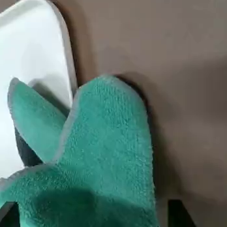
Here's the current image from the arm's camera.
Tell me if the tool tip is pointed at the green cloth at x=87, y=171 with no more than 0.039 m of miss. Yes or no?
yes

